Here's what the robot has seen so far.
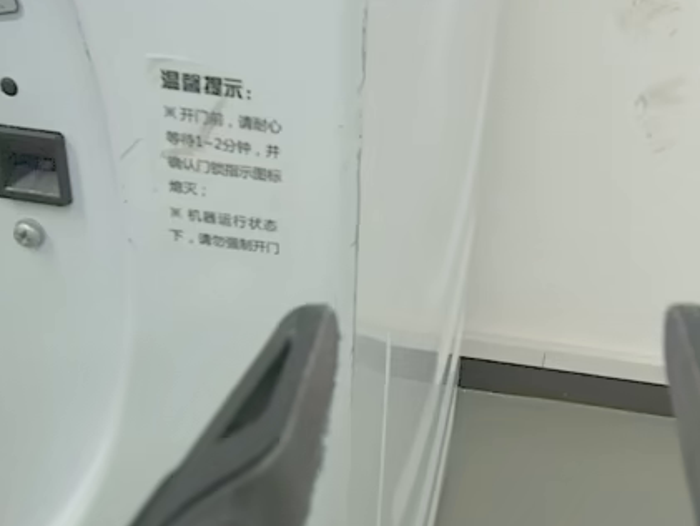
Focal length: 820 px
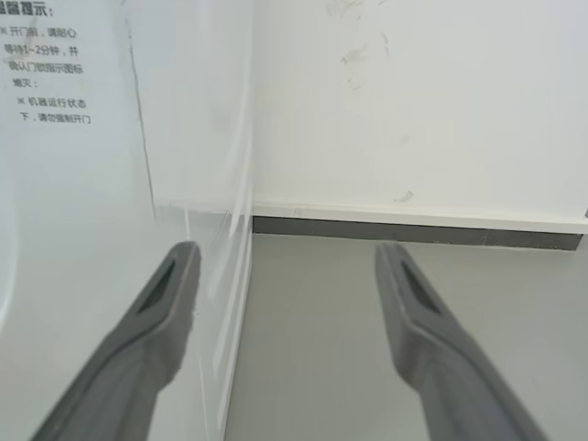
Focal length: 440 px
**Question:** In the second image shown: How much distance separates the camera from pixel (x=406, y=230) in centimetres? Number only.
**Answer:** 93.3

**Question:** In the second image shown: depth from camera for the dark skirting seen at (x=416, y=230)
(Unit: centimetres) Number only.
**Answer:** 93.3

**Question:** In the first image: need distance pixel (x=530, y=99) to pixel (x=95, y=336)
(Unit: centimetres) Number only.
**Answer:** 62.9

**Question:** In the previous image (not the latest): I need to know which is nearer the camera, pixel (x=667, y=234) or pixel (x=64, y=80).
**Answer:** pixel (x=64, y=80)

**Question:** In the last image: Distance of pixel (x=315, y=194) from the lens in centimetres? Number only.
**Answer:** 91.4

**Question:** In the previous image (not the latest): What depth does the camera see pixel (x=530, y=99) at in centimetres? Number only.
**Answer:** 81.9

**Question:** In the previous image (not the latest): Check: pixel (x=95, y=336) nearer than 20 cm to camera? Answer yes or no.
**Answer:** no

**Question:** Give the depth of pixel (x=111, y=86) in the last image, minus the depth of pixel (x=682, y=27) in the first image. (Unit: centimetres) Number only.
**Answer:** -56.9

